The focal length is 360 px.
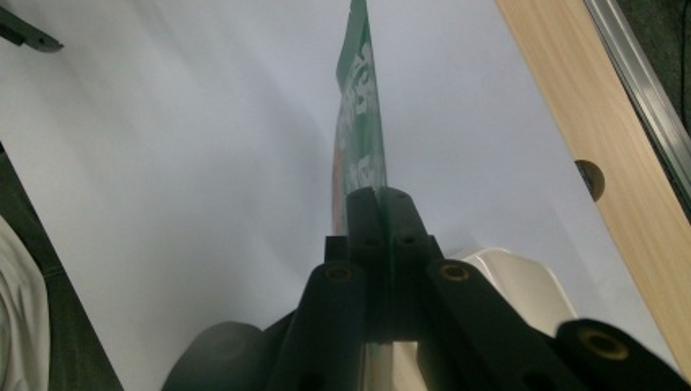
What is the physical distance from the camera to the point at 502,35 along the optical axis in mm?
349

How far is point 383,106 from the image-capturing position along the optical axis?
1.143 ft

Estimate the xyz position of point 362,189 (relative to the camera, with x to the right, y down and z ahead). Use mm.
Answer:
(6, -2, 128)

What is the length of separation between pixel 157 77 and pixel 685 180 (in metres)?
0.594

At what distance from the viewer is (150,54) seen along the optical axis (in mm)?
347

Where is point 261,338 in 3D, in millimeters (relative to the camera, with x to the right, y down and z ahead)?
(-14, 24, 59)

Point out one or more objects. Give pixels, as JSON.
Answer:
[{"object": "packet", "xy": [360, 123]}]

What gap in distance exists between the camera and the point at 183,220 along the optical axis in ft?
1.142

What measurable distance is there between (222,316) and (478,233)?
0.265 m

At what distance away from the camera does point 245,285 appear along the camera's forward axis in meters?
0.348

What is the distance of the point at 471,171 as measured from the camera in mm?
350

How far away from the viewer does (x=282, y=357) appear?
2.02 inches

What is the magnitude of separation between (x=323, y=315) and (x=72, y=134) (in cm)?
39.9

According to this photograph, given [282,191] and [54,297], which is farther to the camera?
[54,297]

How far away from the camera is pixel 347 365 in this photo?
0.050 meters

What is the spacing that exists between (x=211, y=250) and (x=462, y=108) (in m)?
0.284

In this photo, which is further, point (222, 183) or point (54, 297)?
point (54, 297)
